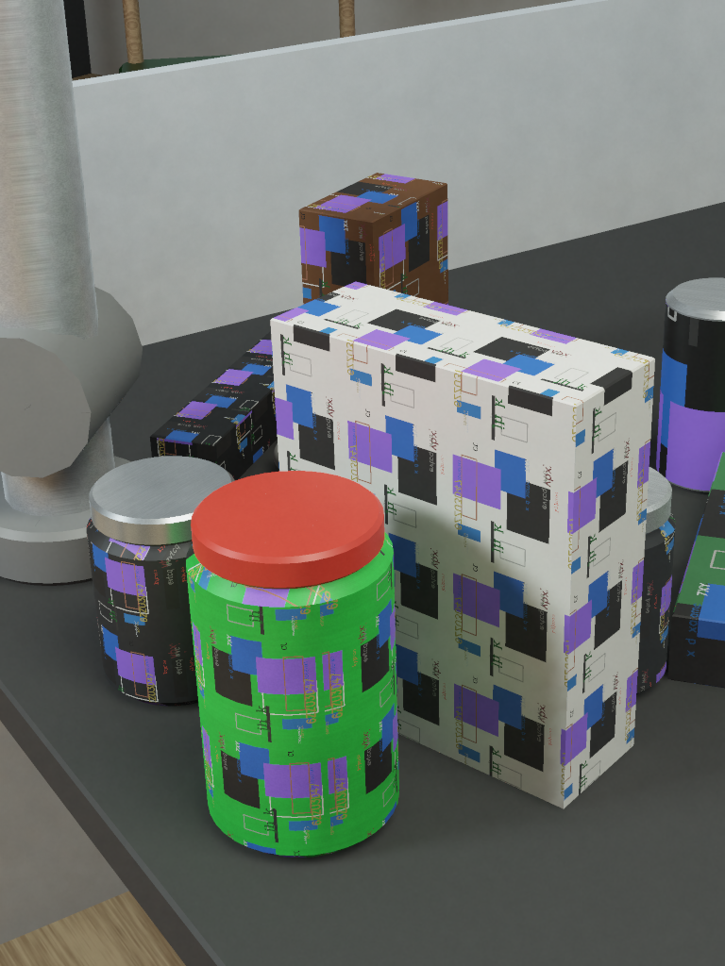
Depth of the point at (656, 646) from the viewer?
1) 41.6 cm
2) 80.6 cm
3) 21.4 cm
2)

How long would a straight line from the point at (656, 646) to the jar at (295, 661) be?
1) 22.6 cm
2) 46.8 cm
1)

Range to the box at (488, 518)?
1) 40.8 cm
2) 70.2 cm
2)

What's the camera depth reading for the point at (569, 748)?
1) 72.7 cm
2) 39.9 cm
1)

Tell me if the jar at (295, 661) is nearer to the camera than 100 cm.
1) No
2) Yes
2)

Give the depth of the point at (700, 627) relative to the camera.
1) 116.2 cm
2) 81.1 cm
2)

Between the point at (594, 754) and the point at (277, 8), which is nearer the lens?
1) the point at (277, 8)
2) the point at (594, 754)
2)

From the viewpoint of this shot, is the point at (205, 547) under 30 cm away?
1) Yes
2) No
2)

